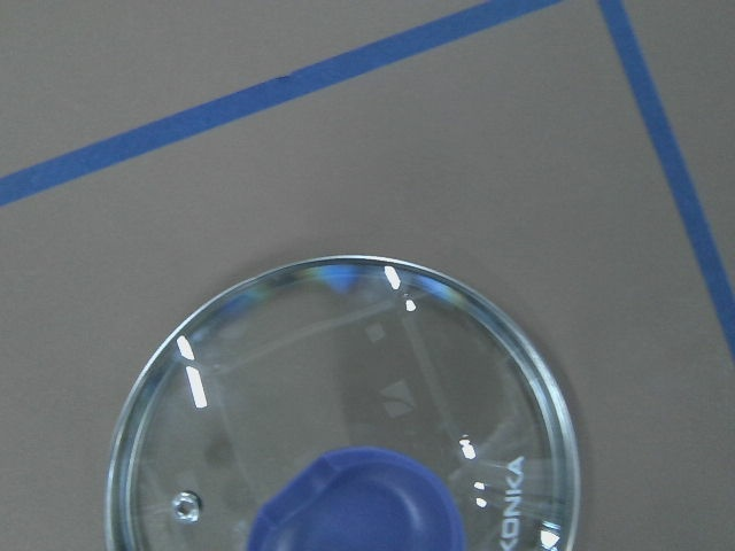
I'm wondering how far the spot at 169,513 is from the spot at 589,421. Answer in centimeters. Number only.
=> 16.6
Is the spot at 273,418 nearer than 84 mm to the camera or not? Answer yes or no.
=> no
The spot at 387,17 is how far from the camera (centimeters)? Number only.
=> 21.0
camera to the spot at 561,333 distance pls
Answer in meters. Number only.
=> 0.214
